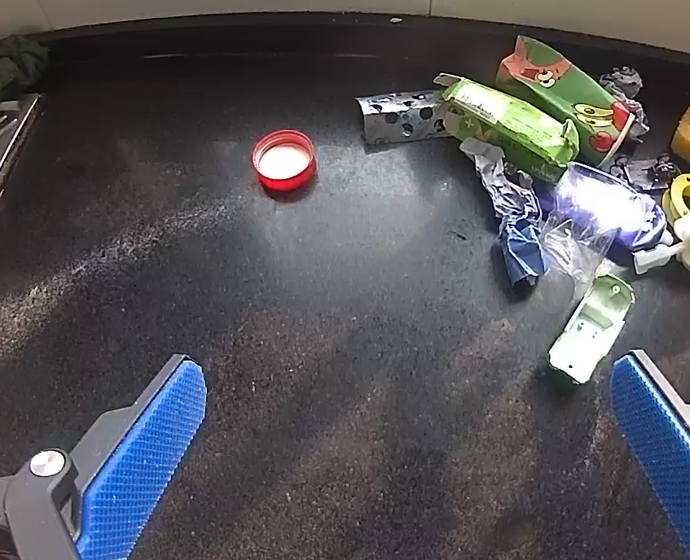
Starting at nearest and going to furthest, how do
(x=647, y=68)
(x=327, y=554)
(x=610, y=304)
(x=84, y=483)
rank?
(x=84, y=483) < (x=327, y=554) < (x=610, y=304) < (x=647, y=68)

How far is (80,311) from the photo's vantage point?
1.219 feet

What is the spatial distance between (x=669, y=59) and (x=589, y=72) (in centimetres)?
8.9

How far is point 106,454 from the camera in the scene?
84mm

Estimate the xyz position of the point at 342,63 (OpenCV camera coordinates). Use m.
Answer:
(-0.005, -0.210, 0.458)

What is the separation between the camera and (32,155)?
1.471 feet

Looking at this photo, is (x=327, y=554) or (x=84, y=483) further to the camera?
(x=327, y=554)

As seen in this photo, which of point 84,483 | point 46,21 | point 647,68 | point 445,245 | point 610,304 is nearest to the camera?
point 84,483

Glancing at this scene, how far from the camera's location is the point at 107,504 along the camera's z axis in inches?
3.04

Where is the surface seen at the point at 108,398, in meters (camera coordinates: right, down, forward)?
(-0.178, 0.093, 0.341)

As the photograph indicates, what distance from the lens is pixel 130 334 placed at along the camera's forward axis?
36.1cm

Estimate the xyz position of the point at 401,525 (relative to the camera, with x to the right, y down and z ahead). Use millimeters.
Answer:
(32, 159, 294)

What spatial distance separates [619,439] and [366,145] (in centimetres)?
30.8

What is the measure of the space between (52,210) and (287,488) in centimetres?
32.6

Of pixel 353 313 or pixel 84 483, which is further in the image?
pixel 353 313

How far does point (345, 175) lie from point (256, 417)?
20.3cm

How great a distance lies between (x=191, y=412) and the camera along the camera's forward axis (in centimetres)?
11.7

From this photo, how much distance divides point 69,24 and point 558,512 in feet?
2.192

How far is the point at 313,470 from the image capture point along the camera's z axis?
1.028 ft

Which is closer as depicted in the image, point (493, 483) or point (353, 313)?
point (493, 483)

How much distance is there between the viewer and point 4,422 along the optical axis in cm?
33.6

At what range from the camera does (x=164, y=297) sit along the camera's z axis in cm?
37.1

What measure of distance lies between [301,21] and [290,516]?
1.385 feet
